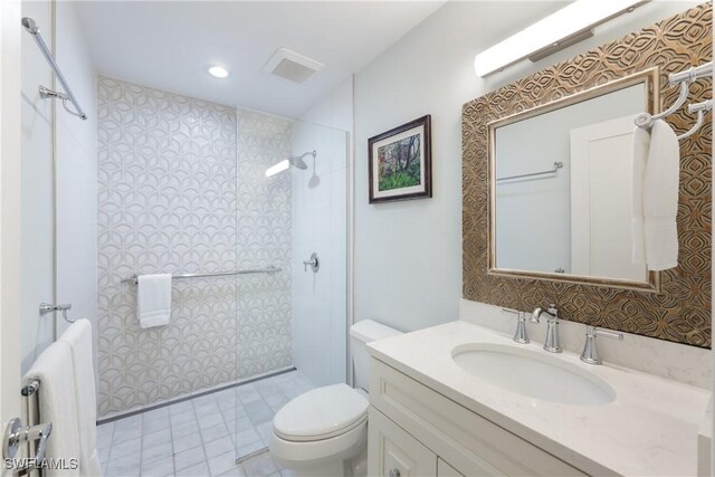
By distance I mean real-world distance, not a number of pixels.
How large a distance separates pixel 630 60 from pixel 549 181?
400mm

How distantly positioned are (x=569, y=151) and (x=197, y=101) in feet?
8.51

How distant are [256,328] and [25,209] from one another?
4.91ft

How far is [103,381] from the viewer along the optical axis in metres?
2.09

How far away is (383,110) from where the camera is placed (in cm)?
182

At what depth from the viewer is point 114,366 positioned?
6.98ft

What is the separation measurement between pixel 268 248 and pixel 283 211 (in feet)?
0.97

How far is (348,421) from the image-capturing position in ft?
4.46

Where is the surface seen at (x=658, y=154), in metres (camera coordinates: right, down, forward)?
(0.74, -0.21, 0.72)

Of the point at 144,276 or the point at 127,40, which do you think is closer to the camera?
the point at 127,40

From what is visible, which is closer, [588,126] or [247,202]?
[588,126]

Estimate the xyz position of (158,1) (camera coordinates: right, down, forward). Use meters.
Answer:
(-0.95, -1.12, 1.39)

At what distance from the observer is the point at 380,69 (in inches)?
72.1

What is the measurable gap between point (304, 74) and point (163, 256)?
1.72m

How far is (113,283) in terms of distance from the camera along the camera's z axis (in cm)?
212

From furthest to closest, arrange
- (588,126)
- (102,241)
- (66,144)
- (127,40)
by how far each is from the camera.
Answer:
1. (102,241)
2. (127,40)
3. (66,144)
4. (588,126)

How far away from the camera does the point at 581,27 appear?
3.15 feet

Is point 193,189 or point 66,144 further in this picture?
point 193,189

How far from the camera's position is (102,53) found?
1.80 metres

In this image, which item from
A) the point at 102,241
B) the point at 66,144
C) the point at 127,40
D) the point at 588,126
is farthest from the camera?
the point at 102,241

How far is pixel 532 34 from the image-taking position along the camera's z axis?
1.07 meters

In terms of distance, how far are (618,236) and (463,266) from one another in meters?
0.55

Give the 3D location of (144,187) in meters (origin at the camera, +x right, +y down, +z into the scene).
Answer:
(-1.60, -0.39, 2.21)
